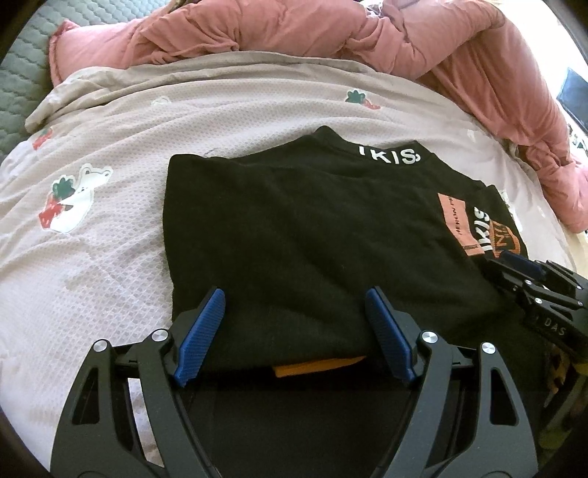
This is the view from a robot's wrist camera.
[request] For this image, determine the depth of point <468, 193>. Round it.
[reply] Around 8 inches.
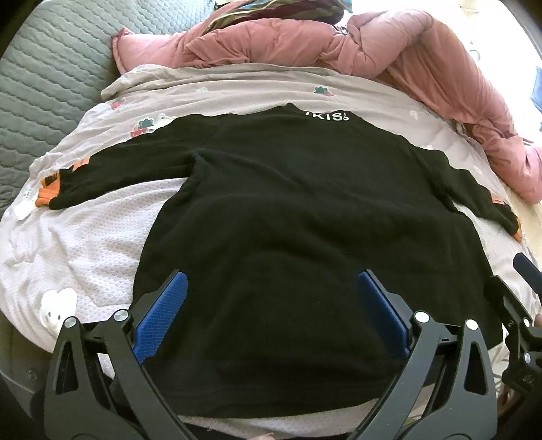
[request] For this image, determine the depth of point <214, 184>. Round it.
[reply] Around 9 inches.
